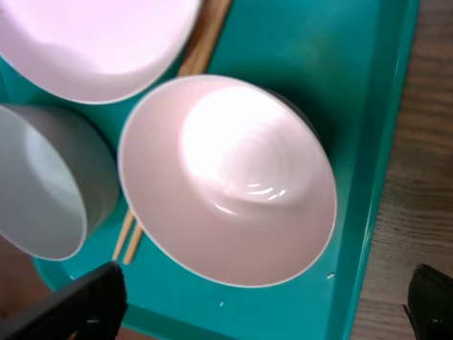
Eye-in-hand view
What left-right shift would put the TCP in line with the round white bowl at pixel (41, 186) in centimeters?

19.0 centimeters left.

Tell me the along-axis distance from the gripper's tips to the round white bowl at pixel (41, 186). (Unit: centimeters)

About 15.6 centimeters.

